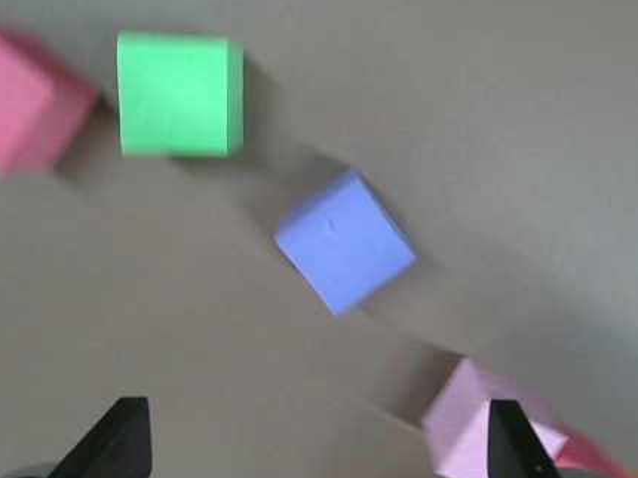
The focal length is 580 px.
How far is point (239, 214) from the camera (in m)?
0.393
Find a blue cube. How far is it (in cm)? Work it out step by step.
Position in the image: (341, 241)
Edge pixels: (301, 274), (385, 212)
Span in pixels = √((385 - 301)² + (274 - 212)²) = 104 px
Real span ≈ 6.0 cm
Depth = focal length · real span / span in pixels = 580 · 6.0 / 104 = 33.5 cm
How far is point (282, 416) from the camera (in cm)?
42.2
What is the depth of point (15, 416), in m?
0.413
